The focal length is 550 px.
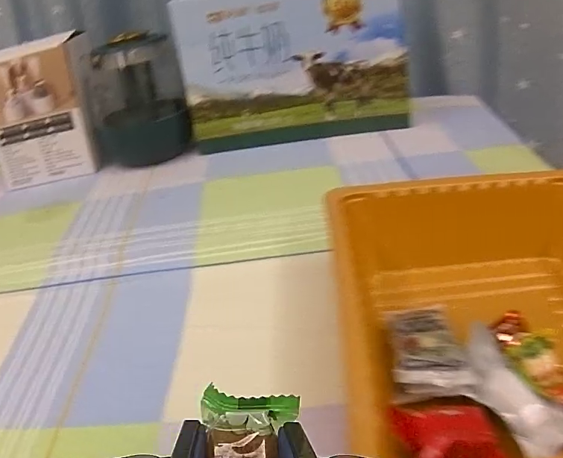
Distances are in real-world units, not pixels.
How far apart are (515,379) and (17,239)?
0.523 metres

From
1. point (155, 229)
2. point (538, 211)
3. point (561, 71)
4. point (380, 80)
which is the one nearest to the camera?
point (538, 211)

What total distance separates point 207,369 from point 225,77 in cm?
41.7

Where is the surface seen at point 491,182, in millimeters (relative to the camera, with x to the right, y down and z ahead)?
(163, -39, 412)

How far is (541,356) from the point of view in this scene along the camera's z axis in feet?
0.973

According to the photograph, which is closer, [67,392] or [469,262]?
[67,392]

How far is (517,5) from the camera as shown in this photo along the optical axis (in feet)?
2.675

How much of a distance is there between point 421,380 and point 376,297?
0.122 metres

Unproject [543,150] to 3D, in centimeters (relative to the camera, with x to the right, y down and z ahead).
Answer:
(47.5, -15.3, 93.1)

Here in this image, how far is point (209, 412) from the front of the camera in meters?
0.145

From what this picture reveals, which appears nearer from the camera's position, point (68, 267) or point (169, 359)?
point (169, 359)

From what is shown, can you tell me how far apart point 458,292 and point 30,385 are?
323 mm

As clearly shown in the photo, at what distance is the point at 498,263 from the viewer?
0.424 meters

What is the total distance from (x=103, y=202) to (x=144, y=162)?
0.322 ft

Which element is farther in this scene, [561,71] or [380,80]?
[561,71]

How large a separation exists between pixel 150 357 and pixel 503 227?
11.30 inches

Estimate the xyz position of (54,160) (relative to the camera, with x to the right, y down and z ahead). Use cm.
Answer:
(-30.2, -9.8, 70.5)

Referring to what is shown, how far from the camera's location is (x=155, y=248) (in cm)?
51.7

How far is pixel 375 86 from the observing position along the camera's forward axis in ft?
2.235

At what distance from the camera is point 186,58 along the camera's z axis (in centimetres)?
65.7

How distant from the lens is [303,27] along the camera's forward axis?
0.647 m

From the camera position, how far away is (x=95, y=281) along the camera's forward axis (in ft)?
1.576

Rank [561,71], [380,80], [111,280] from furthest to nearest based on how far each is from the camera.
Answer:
[561,71]
[380,80]
[111,280]
